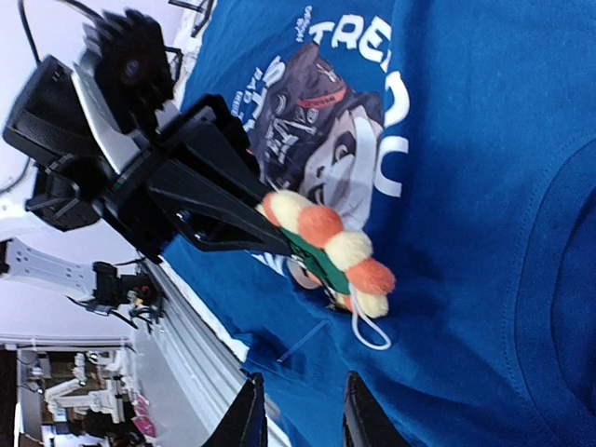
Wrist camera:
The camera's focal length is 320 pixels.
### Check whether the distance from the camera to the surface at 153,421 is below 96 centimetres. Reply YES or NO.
YES

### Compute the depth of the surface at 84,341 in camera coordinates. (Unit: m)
Estimated at 0.702 metres.

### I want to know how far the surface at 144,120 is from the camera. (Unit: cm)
The surface at 144,120 sits about 12.9 centimetres away.

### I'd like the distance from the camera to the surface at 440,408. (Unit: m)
It's about 0.112 metres away.

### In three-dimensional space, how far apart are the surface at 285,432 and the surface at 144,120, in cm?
About 25.5 centimetres, straight-line.

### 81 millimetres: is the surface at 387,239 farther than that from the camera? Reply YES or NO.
YES

